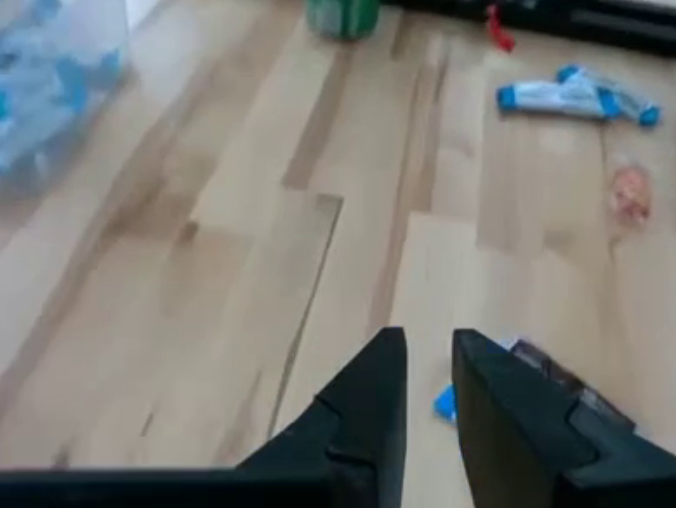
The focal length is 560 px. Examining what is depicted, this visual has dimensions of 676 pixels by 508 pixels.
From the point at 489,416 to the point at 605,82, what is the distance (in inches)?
18.48

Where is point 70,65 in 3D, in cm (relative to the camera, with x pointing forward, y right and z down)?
(41.1, -18.9, -13.4)

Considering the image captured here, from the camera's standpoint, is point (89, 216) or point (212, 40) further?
point (212, 40)

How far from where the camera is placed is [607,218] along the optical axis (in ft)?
1.201

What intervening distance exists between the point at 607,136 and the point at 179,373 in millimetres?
357

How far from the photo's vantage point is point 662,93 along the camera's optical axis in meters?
0.475

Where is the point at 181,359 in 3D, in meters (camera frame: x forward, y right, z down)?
(0.285, -0.077, 0.052)

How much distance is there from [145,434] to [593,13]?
0.530 metres

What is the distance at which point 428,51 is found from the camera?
0.495m

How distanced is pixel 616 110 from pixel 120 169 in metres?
0.375

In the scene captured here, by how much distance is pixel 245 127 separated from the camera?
0.409 meters

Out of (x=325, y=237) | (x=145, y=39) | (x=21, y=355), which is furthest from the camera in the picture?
(x=145, y=39)

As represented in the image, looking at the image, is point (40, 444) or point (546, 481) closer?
point (546, 481)

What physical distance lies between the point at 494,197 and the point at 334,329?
0.152 metres

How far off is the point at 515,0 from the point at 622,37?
0.110 meters

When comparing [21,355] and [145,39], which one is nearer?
[21,355]

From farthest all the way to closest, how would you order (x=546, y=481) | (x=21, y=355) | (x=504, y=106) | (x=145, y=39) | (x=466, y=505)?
(x=145, y=39) > (x=504, y=106) > (x=21, y=355) > (x=466, y=505) > (x=546, y=481)

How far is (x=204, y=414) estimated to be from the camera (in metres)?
0.267

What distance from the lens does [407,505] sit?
242 millimetres

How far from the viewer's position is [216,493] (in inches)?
1.39

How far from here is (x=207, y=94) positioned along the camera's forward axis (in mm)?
432

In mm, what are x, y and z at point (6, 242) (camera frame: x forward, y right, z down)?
(329, -186, -6)

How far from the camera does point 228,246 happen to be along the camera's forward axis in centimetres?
33.5
